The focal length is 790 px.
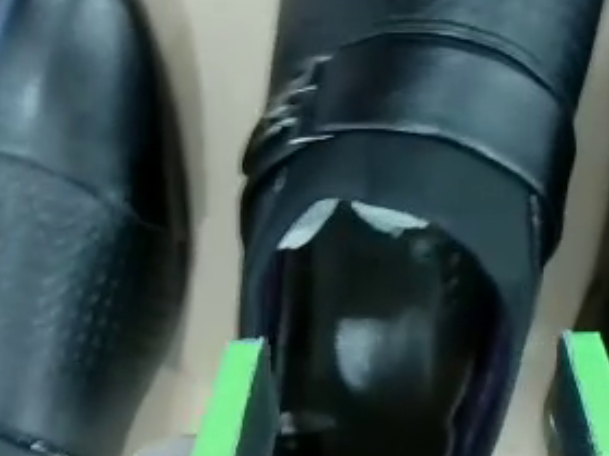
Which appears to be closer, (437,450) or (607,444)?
(607,444)

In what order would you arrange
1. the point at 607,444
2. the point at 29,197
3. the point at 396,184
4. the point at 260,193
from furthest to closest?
the point at 29,197
the point at 260,193
the point at 396,184
the point at 607,444

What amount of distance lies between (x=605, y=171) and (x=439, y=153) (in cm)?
11.5

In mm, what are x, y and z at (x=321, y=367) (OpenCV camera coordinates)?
(4, 32, 182)

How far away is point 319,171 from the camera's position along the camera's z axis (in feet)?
0.526

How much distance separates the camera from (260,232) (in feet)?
0.572

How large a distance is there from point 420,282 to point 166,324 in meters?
0.122

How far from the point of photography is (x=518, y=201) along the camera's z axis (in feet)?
0.518

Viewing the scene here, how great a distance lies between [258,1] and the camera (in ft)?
0.790

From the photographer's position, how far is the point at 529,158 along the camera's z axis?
158mm

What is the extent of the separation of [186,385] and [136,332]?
0.160ft

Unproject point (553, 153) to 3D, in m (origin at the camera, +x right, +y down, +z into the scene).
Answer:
(0.054, -0.016, 0.165)

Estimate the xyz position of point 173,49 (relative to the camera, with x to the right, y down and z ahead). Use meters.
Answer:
(-0.043, -0.057, 0.249)

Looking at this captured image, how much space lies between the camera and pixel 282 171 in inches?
6.64

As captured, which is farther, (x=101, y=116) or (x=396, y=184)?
(x=101, y=116)

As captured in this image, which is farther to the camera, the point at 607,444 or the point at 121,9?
the point at 121,9

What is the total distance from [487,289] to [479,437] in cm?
4.2

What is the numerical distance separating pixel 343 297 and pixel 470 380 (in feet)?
0.114

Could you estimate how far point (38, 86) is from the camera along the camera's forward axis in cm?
21.8

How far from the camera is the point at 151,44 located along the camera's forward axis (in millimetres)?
233

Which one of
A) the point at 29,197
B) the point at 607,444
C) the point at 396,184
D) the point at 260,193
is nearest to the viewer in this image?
the point at 607,444

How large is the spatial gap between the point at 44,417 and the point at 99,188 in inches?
2.71

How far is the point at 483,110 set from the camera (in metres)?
0.156
